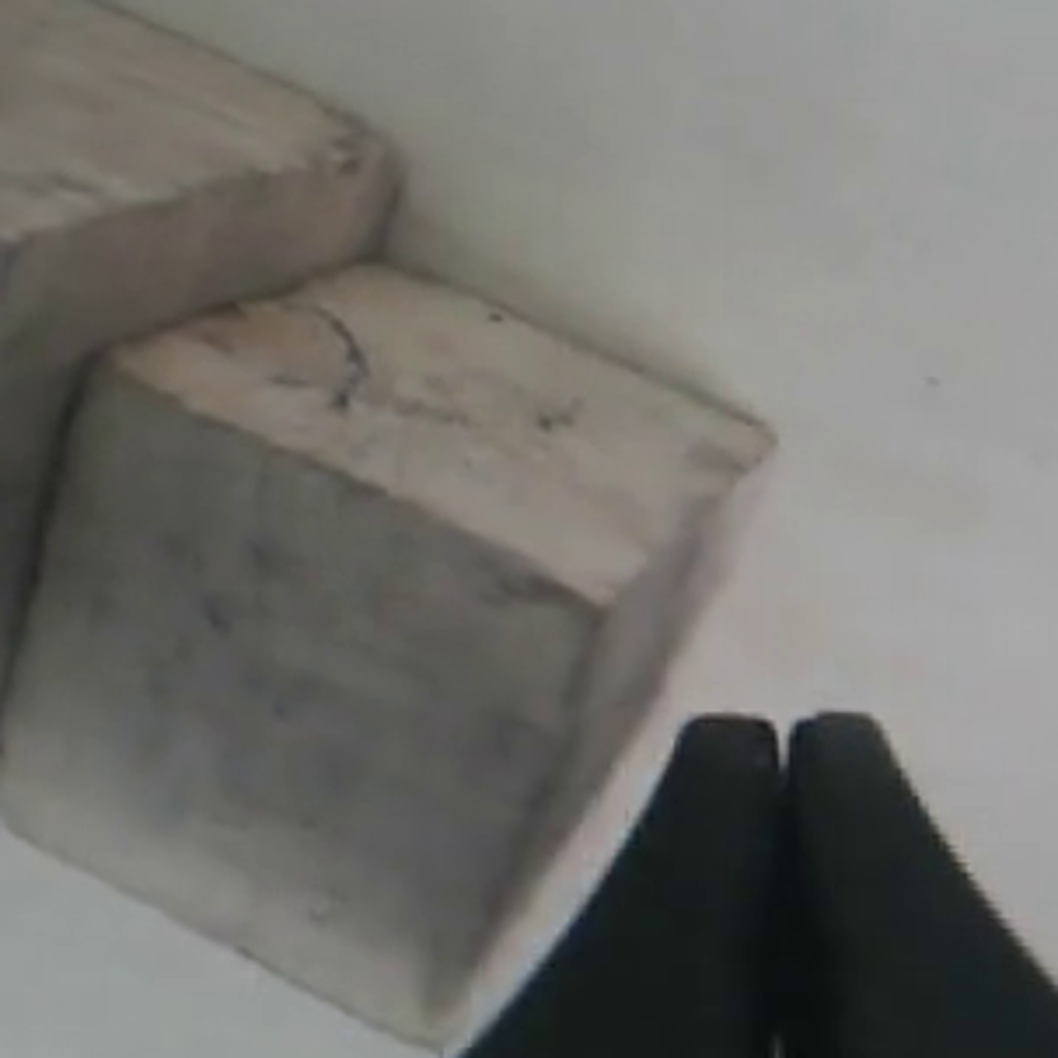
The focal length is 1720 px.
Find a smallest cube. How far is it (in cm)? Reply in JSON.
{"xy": [343, 633], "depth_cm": 11.1}
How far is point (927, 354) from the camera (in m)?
0.133
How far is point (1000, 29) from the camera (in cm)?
12.5
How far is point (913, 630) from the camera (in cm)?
14.0
